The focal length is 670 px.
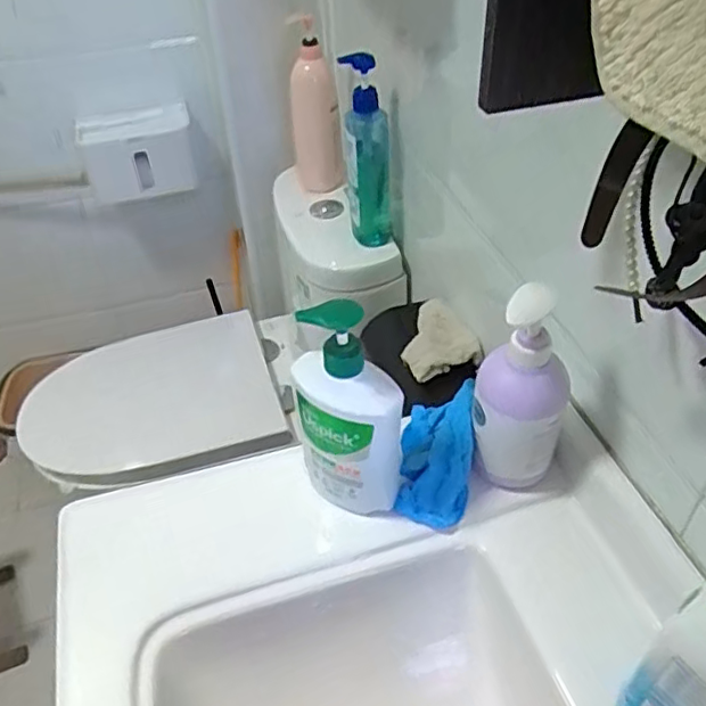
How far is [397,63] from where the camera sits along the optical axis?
958 millimetres

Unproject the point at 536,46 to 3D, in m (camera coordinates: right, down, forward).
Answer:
(0.114, -0.190, 0.418)

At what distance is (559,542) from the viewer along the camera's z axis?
0.594m

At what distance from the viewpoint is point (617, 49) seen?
0.282 metres

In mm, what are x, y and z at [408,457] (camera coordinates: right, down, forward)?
(49, 93, 601)

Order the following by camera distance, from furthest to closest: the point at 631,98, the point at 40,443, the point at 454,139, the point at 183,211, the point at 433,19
the point at 183,211
the point at 40,443
the point at 454,139
the point at 433,19
the point at 631,98

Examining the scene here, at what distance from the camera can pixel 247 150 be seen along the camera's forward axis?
137.7 cm

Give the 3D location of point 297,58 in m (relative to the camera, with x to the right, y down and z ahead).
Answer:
(-0.087, -0.463, 1.062)

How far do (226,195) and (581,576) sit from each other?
46.45 inches

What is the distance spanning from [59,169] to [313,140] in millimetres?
545

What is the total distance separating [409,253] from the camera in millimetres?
1046

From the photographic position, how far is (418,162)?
104.1 cm

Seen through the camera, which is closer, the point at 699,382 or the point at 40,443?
the point at 699,382

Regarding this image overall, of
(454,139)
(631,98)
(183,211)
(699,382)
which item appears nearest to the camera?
(631,98)

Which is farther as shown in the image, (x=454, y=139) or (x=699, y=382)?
(x=454, y=139)

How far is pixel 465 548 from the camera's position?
23.13 inches

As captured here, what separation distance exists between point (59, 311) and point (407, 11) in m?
1.130

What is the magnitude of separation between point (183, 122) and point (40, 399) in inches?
24.31

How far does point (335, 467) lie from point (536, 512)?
188 mm

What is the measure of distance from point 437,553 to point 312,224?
0.683 meters

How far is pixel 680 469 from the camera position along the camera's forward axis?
0.516 meters

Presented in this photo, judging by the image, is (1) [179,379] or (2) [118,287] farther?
(2) [118,287]

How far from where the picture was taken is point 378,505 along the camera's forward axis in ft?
1.949
